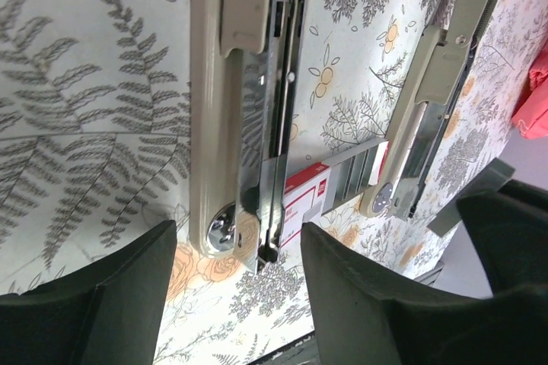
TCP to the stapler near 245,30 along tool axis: 0.9in
